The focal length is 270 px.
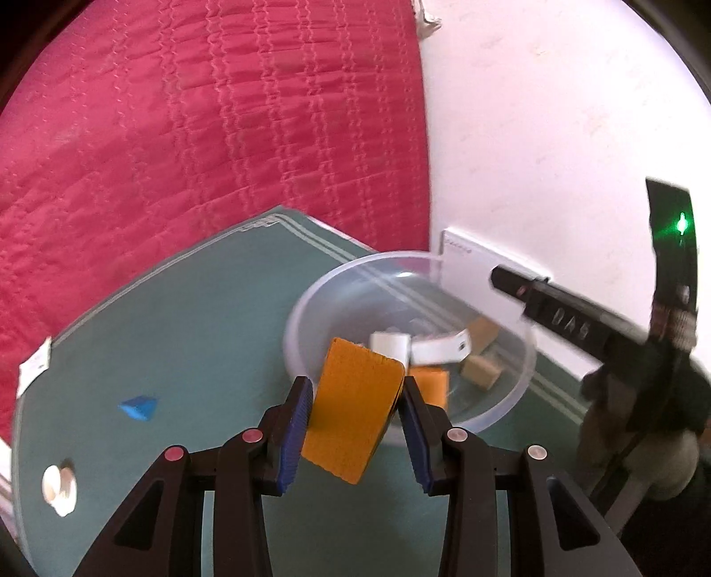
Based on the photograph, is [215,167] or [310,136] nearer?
[215,167]

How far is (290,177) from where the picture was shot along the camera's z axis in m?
0.55

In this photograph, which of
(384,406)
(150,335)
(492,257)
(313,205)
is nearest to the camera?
(384,406)

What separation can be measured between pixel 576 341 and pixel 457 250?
0.86 m

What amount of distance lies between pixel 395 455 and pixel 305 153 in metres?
0.60

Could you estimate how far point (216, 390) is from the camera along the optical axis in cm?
23.4

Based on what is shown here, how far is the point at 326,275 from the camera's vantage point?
293 millimetres

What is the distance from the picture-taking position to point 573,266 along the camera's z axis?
562 millimetres

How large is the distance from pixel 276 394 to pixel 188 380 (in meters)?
0.11

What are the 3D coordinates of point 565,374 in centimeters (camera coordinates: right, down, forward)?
(20.4, 6.2, 20.7)

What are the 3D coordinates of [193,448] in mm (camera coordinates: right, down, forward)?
(-143, 120, 187)

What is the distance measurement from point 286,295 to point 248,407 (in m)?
0.15

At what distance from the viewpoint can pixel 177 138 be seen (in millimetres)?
357

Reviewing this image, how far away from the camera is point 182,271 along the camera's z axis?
40.8 cm

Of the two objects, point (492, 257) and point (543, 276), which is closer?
point (543, 276)

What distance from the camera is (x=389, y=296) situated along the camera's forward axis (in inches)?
12.15

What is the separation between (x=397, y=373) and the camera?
9.3 cm

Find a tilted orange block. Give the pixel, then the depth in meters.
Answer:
[353, 411], 0.098 meters
